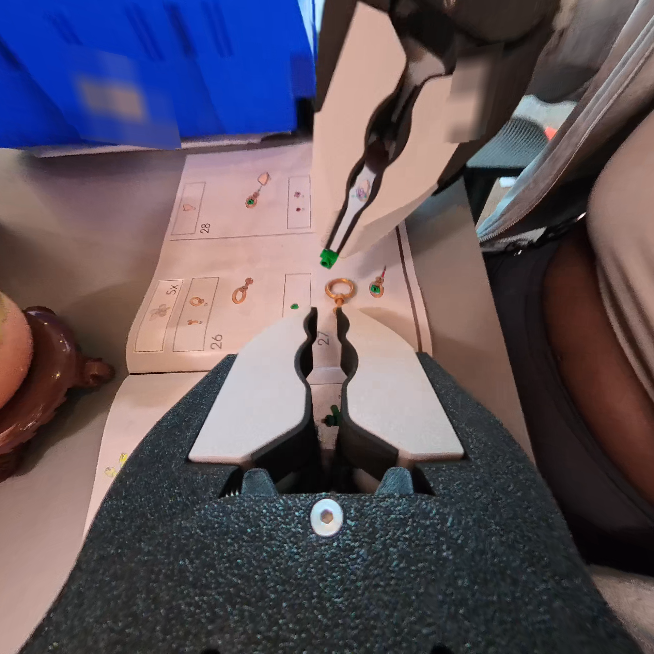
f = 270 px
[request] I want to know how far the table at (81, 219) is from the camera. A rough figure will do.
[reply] Depth: 21 centimetres.
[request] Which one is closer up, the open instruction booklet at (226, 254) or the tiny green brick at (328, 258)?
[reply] The tiny green brick is in front.
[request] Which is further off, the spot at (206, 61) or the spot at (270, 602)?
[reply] Probably the spot at (206, 61).
